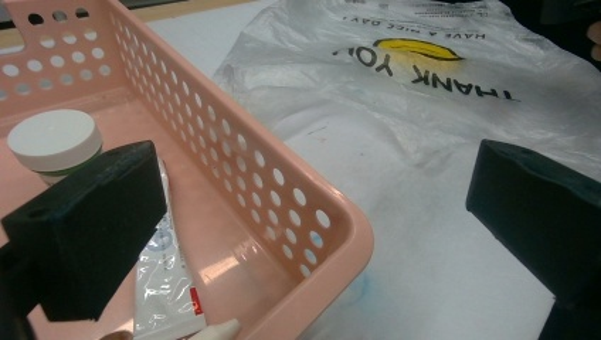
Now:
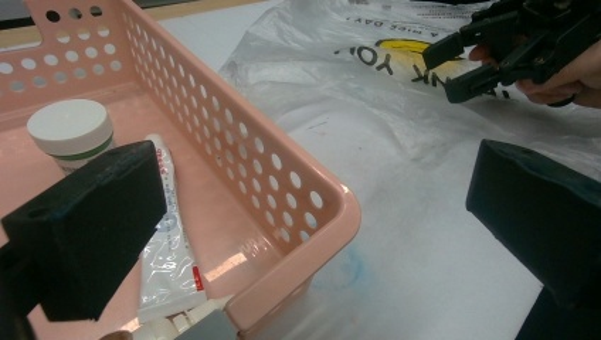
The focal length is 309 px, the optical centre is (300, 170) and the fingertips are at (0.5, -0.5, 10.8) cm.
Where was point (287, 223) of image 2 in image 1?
[290, 240]
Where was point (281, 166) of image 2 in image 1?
[283, 182]
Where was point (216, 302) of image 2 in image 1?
[217, 331]
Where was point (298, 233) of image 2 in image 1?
[302, 251]
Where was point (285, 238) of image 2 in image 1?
[288, 255]
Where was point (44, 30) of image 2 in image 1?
[27, 34]
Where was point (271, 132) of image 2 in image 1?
[272, 145]
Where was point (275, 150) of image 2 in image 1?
[277, 165]
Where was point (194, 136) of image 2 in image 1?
[189, 146]
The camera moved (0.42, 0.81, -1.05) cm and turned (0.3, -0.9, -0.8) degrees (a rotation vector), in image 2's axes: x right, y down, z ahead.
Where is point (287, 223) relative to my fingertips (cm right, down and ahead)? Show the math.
In image 1: (290, 240)
Lens distortion: small
Corrected for the turn = (290, 240) rotated by (-0.3, 0.9, 0.8) degrees = (294, 242)
Parallax in y = 242 − 223 = 19 px
Pixels from centre = 242 − 170 = 72 px
Depth = (focal length × move down − pixels from centre × move ahead) ÷ parallax = (309 × 0.81 − 72 × (-1.05)) ÷ 19 = (250.29 − (-75.6)) ÷ 19 = 325.89 ÷ 19 = 17.2 cm
Right of the camera = (x − centre x) × depth ÷ focal length = (287 − 300) × 17.2 ÷ 309 = -0.7 cm
Down from the camera = (y − centre y) × depth ÷ focal length = (223 − 170) × 17.2 ÷ 309 = 3.0 cm
Offset = (right, down, depth) − fingertips = (-0.7, 3.0, 17.2) − (0.5, -0.5, 10.8) = (-1.2, 3.5, 6.4) cm
Would closing now pinch that exact spot? no
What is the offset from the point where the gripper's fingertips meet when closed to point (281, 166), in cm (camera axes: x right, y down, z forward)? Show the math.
In image 1: (283, 182)
Lens distortion: small
Corrected for the turn = (283, 182) rotated by (-0.3, 0.9, 0.8) degrees = (288, 183)
Parallax in y = 183 − 166 = 17 px
Pixels from centre = 183 − 170 = 13 px
Depth = (focal length × move down − pixels from centre × move ahead) ÷ parallax = (309 × 0.81 − 13 × (-1.05)) ÷ 17 = (250.29 − (-13.65)) ÷ 17 = 263.94 ÷ 17 = 15.5 cm
Right of the camera = (x − centre x) × depth ÷ focal length = (281 − 300) × 15.5 ÷ 309 = -1.0 cm
Down from the camera = (y − centre y) × depth ÷ focal length = (166 − 170) × 15.5 ÷ 309 = -0.2 cm
Offset = (right, down, depth) − fingertips = (-1.0, -0.2, 15.5) − (0.5, -0.5, 10.8) = (-1.5, 0.3, 4.7) cm
Would closing now pinch that exact spot? no
